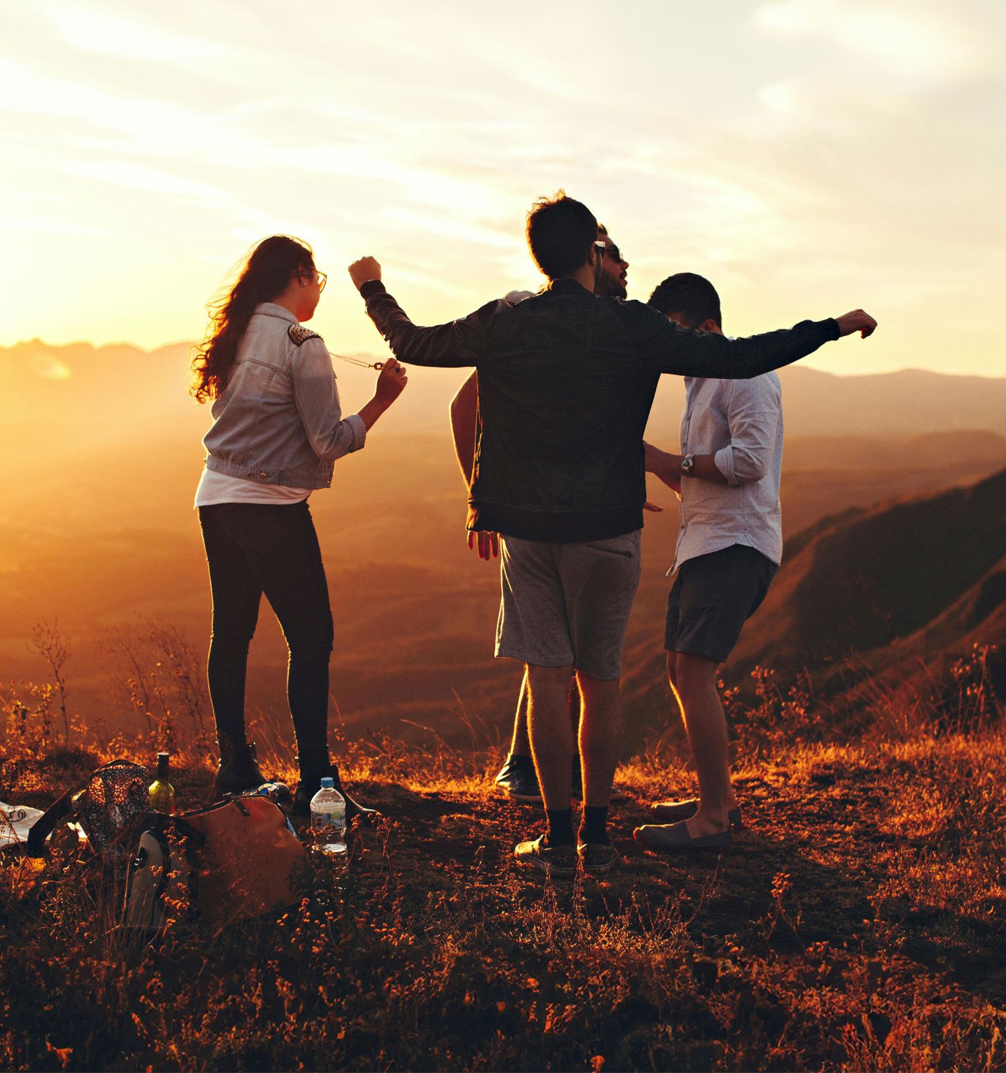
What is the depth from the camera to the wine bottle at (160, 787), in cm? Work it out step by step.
Edge pixels: (162, 751), (166, 815)
Real size parallel to the image plane ≈ 19.9 cm
Apparent size = √((166 - 162)² + (815 - 751)²) = 64 px
Focal length ≈ 1010 px
Distance from the camera = focal length × real size / apparent size = 1010 × 19.9 / 64 = 314.0 cm
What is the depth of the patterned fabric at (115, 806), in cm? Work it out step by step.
Edge pixels: (82, 827), (146, 770)
Real size parallel to the image plane ≈ 26.7 cm
Apparent size = √((146 - 82)² + (827 - 770)²) = 86 px
Distance from the camera = focal length × real size / apparent size = 1010 × 26.7 / 86 = 313.6 cm
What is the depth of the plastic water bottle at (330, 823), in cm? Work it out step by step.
Edge pixels: (326, 776), (329, 856)
Real size parallel to the image plane ≈ 26.9 cm
Apparent size = √((329 - 326)² + (856 - 776)²) = 80 px
Distance from the camera = focal length × real size / apparent size = 1010 × 26.9 / 80 = 339.6 cm
